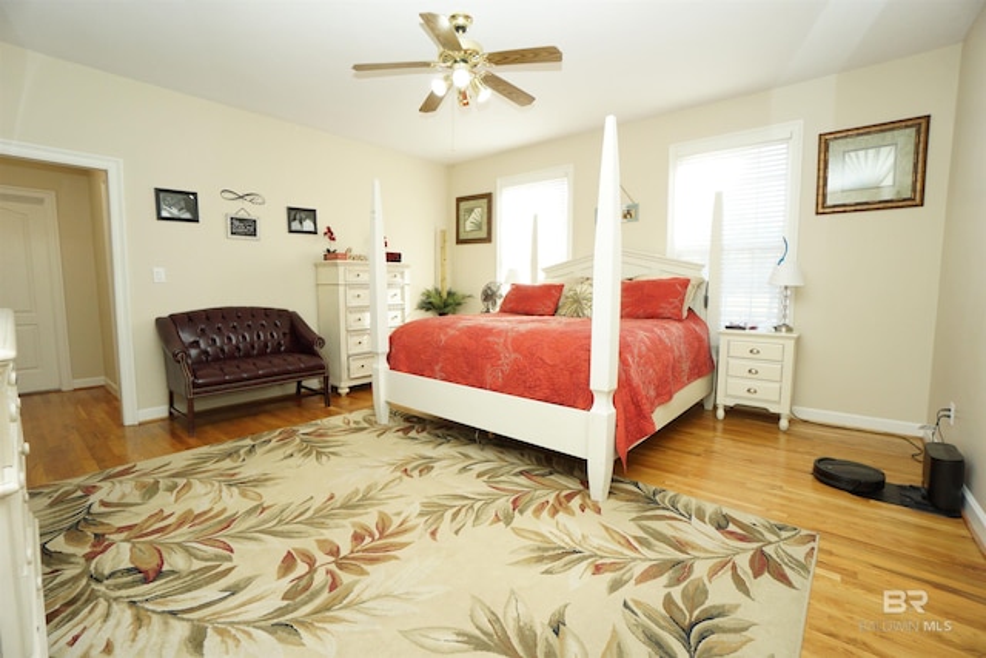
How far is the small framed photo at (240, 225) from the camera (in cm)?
412.9
